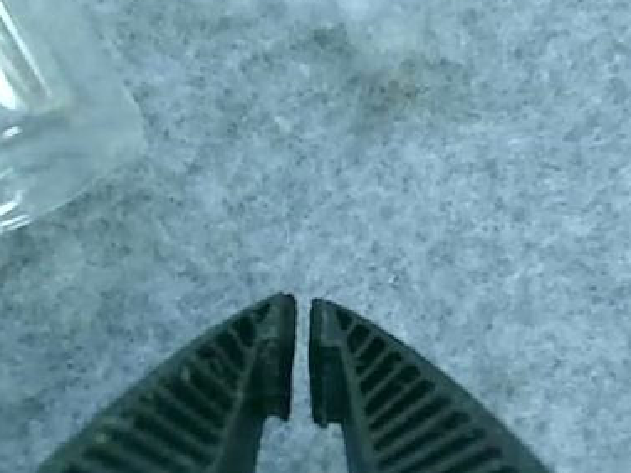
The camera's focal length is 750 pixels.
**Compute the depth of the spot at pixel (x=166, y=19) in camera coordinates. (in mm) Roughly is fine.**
142

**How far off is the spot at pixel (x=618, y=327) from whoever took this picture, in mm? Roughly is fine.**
136

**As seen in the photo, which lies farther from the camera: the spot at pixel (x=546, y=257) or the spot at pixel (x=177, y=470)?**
spot at pixel (x=546, y=257)

